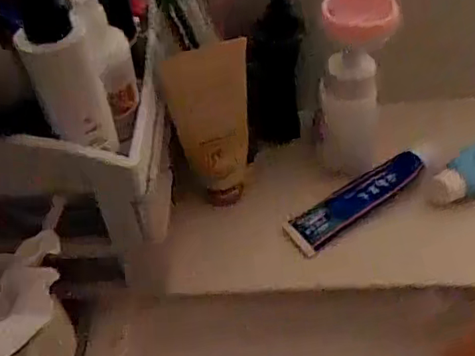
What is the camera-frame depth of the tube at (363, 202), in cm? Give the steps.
Edge pixels: (293, 243), (416, 153)
Real size across the line of sight: about 14.8 cm
Size in pixels = sqrt((416 - 293)^2 + (243 - 153)^2) = 152 px
Focal length: about 520 px
Distance from the camera = focal length * real size / size in pixels = 520 * 14.8 / 152 = 50.6 cm
